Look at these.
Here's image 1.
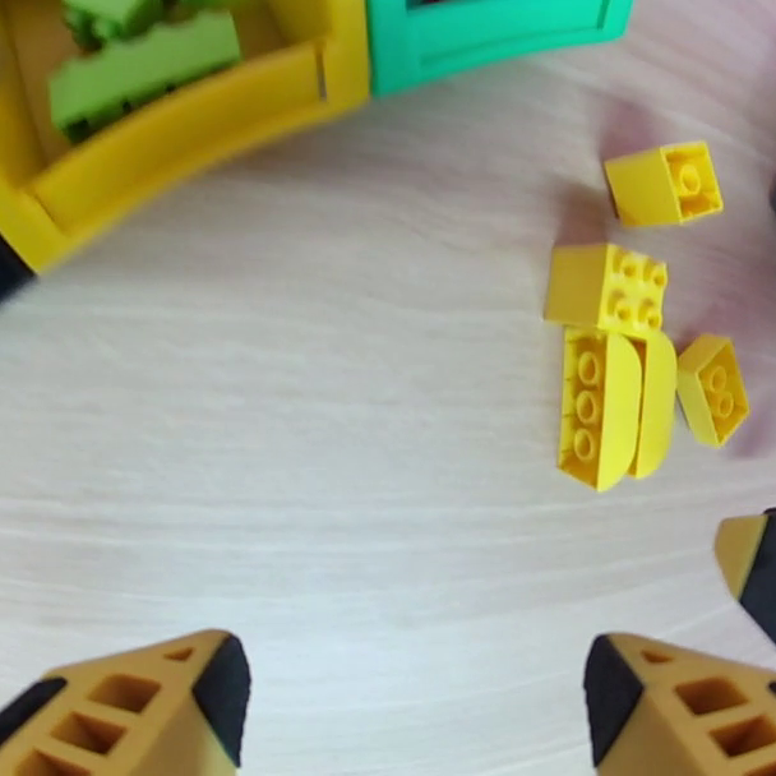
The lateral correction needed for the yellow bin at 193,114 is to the left.
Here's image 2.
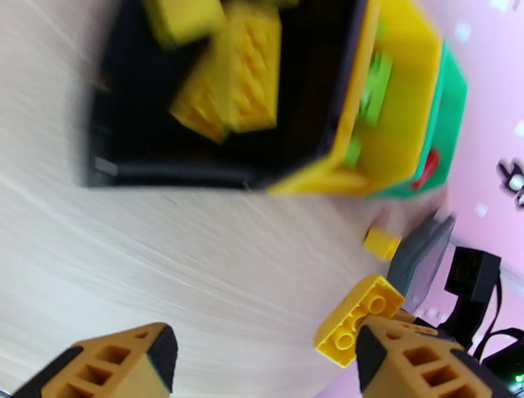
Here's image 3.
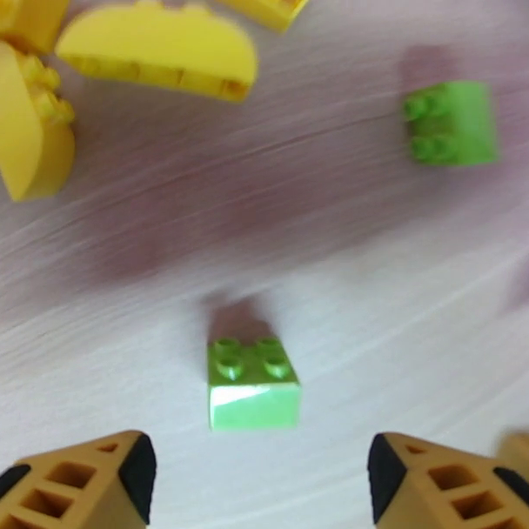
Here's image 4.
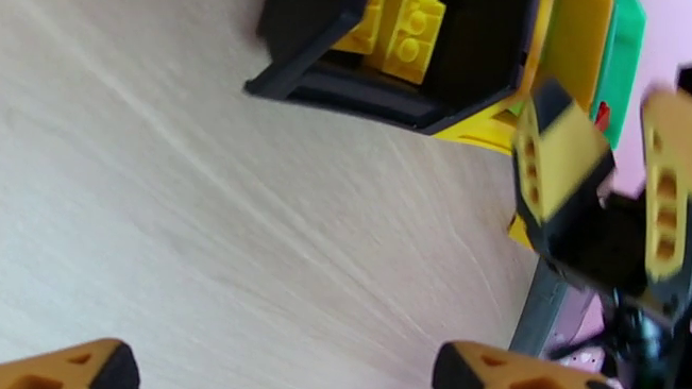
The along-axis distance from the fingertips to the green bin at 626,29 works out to 27.5 cm.
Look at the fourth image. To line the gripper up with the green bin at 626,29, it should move 33.4 cm right and 3.9 cm up.
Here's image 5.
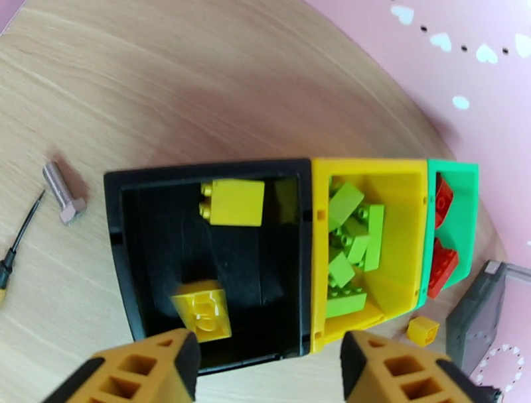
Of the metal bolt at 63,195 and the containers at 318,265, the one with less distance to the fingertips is the containers.
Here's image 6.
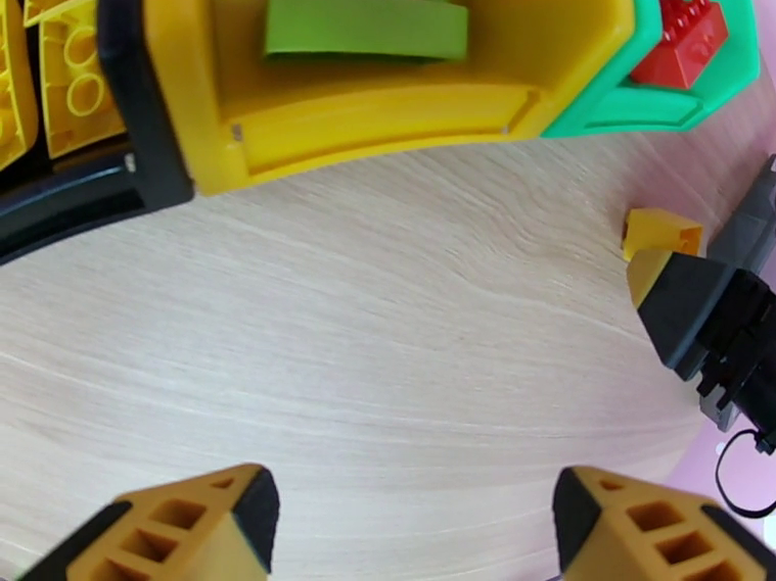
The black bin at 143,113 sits 10.2 cm from the gripper's fingertips.
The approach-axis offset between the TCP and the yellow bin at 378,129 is 6.7 cm.
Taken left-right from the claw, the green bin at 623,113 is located 8.7 cm right.
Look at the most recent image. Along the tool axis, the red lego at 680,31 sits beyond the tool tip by 9.7 cm.
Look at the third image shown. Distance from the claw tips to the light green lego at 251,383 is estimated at 2.9 cm.
